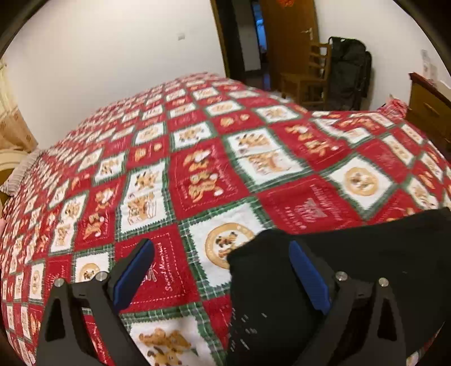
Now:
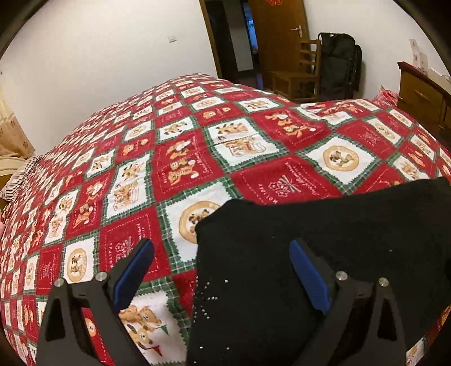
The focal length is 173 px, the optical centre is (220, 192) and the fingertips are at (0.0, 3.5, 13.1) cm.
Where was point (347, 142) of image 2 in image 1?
[367, 164]
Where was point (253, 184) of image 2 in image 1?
[280, 207]
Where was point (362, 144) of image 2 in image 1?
[380, 167]
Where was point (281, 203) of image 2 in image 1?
[310, 231]
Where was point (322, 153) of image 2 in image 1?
[343, 175]
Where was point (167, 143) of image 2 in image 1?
[184, 151]
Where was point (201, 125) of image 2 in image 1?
[219, 134]
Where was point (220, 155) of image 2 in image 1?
[243, 171]
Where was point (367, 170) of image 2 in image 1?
[386, 195]
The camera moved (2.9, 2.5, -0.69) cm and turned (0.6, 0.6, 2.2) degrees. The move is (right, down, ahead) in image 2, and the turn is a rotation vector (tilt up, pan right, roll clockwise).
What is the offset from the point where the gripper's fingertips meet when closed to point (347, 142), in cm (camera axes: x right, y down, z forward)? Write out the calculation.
In image 1: (367, 164)
Lens distortion: too large to triangulate
Depth by eye ≈ 19.4 cm
Right of the camera ≈ 18.6 cm
Down from the camera ≈ -7.2 cm
From the fingertips = (right, down, depth) − fingertips = (18.6, -7.2, 19.4) − (0.0, 3.5, 13.1) = (18.6, -10.7, 6.3) cm
Between the fingers? no
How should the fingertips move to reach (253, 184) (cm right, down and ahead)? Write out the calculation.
In image 1: (280, 207)
Lens distortion: too large to triangulate
Depth by eye ≈ 19.0 cm
Right of the camera = (x − centre x) × depth ÷ focal length = (253 − 220) × 19.0 ÷ 173 = 3.6 cm
Down from the camera = (y − centre y) × depth ÷ focal length = (184 − 192) × 19.0 ÷ 173 = -0.9 cm
From the fingertips = (right, down, depth) − fingertips = (3.6, -0.9, 19.0) − (0.0, 3.5, 13.1) = (3.6, -4.4, 5.9) cm
Between the fingers? no
